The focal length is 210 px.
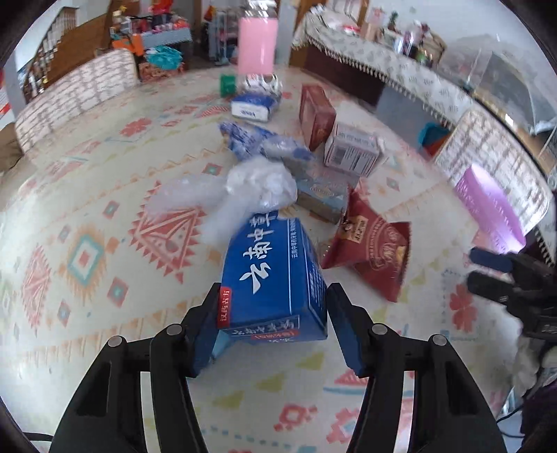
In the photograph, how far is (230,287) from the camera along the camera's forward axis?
0.317 feet

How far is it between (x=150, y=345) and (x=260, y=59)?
1.381 feet

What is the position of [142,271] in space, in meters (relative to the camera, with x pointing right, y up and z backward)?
(-0.106, -0.032, -0.143)

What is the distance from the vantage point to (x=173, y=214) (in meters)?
0.174

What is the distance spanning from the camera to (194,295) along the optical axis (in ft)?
0.461

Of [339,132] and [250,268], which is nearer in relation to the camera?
[250,268]

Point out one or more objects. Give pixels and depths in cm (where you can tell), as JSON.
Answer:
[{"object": "tall pink tumbler", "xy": [258, 45]}, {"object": "crumpled clear plastic bag", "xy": [258, 185]}, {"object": "blue packet", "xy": [253, 106], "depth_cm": 24.6}, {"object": "red box", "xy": [315, 116], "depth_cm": 19.3}, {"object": "white box", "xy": [351, 149], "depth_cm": 17.1}, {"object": "patterned tablecloth", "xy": [87, 227]}]

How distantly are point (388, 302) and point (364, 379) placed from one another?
0.065 m

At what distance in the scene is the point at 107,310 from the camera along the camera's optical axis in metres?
0.121

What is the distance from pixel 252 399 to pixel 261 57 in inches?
18.05

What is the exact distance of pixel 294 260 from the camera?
3.83 inches

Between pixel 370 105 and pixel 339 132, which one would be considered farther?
pixel 370 105

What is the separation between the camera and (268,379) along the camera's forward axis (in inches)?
4.54

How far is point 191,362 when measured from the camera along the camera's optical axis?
0.198 feet

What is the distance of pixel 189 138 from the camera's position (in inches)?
9.25

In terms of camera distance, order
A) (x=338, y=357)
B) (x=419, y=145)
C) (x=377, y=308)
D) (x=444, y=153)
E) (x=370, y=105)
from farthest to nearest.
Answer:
(x=370, y=105)
(x=419, y=145)
(x=444, y=153)
(x=377, y=308)
(x=338, y=357)

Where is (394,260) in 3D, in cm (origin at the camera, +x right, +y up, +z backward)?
(8.2, -2.0, -13.3)

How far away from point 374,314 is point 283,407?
0.096 meters
